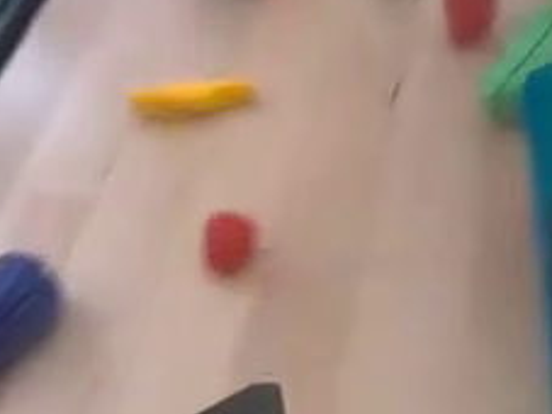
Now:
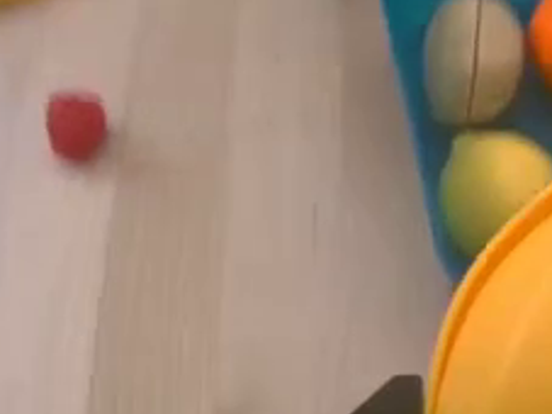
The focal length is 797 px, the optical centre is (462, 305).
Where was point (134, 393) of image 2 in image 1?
out of view
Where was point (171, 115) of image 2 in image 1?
[316, 242]
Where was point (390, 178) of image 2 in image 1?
[510, 337]
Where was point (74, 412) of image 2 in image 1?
out of view
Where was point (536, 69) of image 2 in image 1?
out of view
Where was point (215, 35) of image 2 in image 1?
[367, 173]
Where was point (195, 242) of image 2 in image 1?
[319, 368]
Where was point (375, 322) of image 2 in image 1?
out of view
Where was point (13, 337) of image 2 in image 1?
out of view
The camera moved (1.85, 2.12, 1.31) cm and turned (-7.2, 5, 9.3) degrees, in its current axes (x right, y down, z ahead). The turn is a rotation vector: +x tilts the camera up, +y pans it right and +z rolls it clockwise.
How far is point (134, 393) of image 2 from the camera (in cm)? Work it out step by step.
Same point in image 1: out of view, so can't triangulate
Estimated depth ≈ 28.5 cm
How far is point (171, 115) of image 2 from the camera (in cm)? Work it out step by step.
Same point in image 1: (316, 242)
Lens distortion: small
Corrected for the turn = (316, 242) rotated by (7.2, -5, -9.3) degrees = (223, 169)
Shift in y = 169 − 115 = 54 px
Pixels from centre = 169 − 305 = -136 px
Depth = (focal length × move down − pixels from centre × move ahead) / shift = (797 × 2.12 − (-136) × 1.31) / 54 = (1689.64 − (-178.16)) / 54 = 1867.8 / 54 = 34.6 cm
